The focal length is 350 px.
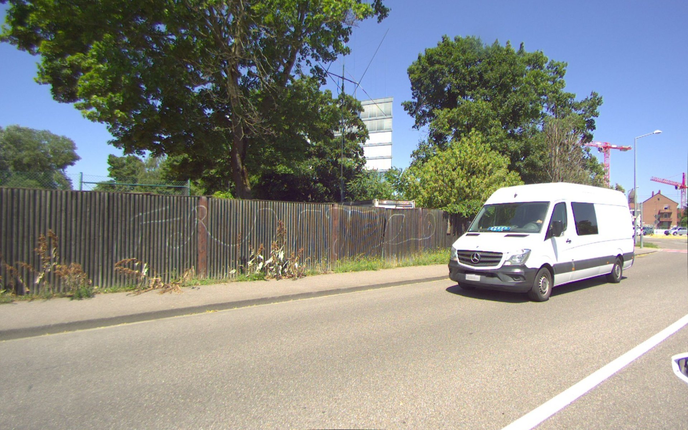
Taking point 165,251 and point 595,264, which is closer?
point 165,251

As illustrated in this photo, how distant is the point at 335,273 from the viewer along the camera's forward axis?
988cm

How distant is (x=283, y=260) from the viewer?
9.48m

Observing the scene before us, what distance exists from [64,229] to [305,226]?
5.63 metres

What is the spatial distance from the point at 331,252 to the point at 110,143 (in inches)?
440

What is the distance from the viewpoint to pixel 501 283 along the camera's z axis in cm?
772

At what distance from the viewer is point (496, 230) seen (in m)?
8.37

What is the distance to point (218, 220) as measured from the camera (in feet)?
29.8

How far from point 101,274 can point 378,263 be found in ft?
25.0

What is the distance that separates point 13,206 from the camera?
6.79m

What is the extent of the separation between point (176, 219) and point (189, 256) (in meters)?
0.90

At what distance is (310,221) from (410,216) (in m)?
4.31

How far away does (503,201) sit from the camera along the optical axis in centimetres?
912

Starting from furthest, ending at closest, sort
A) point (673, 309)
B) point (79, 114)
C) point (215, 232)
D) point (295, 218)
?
point (79, 114), point (295, 218), point (215, 232), point (673, 309)

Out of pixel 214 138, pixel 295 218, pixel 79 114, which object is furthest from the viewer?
pixel 214 138

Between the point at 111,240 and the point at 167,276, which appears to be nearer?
the point at 111,240

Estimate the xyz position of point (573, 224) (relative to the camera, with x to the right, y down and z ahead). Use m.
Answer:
(5.33, 0.16, 8.30)

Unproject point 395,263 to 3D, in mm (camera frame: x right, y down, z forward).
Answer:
(1716, 1541, 12322)

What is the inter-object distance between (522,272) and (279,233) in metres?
6.04

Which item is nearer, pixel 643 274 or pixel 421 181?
pixel 643 274

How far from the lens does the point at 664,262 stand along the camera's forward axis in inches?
582

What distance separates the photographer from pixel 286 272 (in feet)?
32.6

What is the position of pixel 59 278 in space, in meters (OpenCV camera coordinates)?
(-5.38, 1.10, 6.61)
